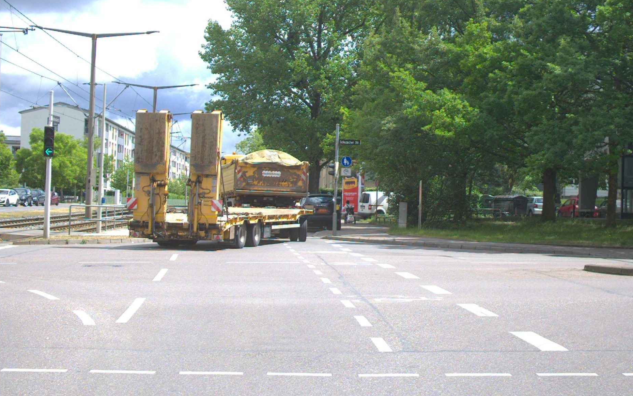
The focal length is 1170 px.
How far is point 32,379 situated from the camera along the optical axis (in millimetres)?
8878

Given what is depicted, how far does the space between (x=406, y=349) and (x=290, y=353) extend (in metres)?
1.19

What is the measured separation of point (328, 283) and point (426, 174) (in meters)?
30.1

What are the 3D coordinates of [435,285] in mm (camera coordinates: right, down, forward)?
(1863, 1364, 18324)

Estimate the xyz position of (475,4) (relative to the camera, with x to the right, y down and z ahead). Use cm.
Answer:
(654, -792, 4801)

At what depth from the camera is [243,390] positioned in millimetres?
8606

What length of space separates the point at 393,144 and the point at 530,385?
3813cm

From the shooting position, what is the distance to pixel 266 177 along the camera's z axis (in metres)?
40.0

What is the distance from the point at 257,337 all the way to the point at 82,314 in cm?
274

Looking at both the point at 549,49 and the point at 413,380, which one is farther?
the point at 549,49

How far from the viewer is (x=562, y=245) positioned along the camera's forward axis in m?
36.0

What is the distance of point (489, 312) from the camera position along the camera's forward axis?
14108 millimetres

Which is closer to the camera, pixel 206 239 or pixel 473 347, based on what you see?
pixel 473 347

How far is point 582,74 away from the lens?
109ft

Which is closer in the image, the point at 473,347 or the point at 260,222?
the point at 473,347

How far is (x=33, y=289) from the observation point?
1662 centimetres

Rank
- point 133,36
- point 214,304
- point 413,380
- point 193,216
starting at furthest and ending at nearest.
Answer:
point 133,36 > point 193,216 > point 214,304 > point 413,380

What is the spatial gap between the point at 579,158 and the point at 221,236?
469 inches

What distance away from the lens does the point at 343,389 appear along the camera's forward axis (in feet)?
28.6

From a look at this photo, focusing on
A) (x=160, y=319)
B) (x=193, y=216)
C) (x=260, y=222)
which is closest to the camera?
(x=160, y=319)

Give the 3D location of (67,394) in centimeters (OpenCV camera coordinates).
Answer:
(-177, 139, 829)

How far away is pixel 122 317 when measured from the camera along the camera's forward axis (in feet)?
42.9

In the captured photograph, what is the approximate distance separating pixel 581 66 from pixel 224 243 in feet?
38.2
